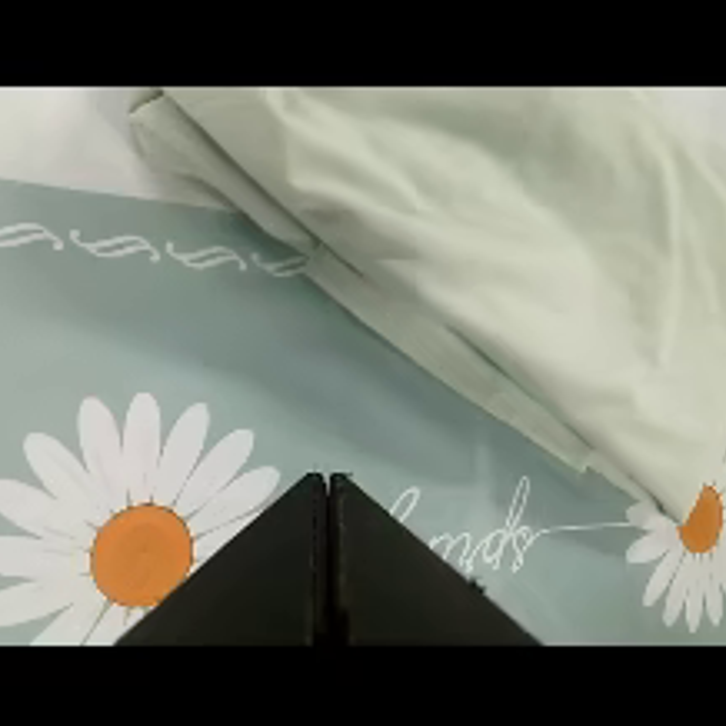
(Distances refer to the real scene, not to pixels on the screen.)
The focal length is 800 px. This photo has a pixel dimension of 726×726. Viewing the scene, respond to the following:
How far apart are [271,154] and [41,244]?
91 mm

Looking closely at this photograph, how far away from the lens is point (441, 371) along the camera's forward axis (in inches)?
13.94

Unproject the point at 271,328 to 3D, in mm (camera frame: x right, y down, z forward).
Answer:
(-36, -14, 318)

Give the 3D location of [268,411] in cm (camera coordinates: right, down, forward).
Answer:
(-3.8, 1.9, 31.7)

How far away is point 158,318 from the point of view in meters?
0.296

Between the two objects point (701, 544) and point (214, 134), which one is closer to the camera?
point (214, 134)

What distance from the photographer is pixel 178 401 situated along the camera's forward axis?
0.298 meters

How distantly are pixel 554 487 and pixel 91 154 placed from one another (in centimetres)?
25.7

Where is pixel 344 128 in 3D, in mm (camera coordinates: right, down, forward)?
(-7, -94, 321)

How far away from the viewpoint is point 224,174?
0.308 m

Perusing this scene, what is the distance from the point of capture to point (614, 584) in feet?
1.347

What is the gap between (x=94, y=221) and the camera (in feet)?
0.934

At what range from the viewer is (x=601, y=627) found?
15.94 inches

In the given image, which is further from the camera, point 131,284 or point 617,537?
point 617,537

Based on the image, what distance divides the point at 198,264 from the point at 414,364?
0.346 feet

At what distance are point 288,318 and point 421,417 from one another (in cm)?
7.7

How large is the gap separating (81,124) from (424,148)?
0.138 meters

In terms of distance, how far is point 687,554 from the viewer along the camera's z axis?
43.9 centimetres

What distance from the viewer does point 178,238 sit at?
300 millimetres

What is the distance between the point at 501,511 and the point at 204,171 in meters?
0.202
